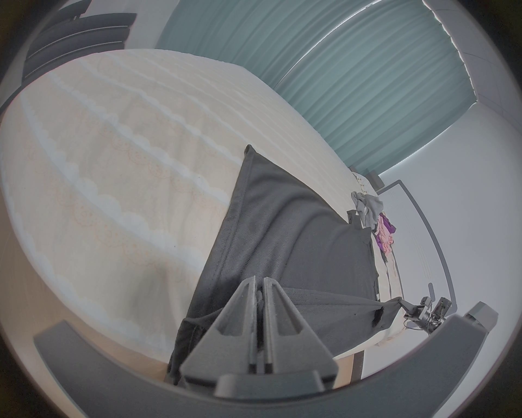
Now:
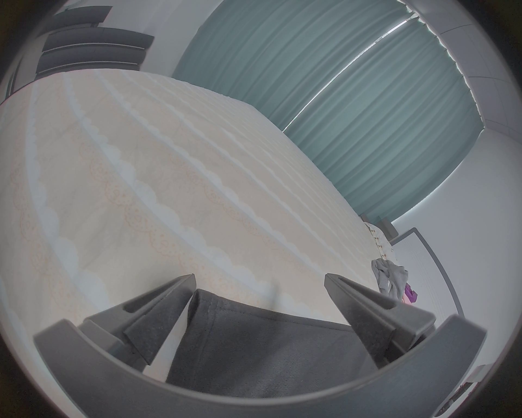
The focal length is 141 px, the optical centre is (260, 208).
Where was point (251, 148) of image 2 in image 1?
[253, 102]
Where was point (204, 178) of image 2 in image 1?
[235, 114]
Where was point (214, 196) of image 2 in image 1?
[242, 122]
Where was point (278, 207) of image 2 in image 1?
[274, 133]
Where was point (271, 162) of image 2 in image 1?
[267, 111]
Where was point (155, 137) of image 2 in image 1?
[204, 94]
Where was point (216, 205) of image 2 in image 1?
[244, 125]
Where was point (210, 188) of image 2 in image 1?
[239, 118]
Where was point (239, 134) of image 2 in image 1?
[243, 92]
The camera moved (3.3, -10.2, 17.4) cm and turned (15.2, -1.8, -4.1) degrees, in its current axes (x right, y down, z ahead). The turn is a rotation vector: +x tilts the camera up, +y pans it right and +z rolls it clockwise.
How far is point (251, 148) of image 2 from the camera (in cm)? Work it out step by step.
Match in image 1: (253, 102)
Lens distortion: too large to triangulate
Estimated depth ≈ 32.0 cm
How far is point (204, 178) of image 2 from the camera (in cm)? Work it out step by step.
Match in image 1: (235, 114)
Lens distortion: too large to triangulate
Estimated depth ≈ 16.3 cm
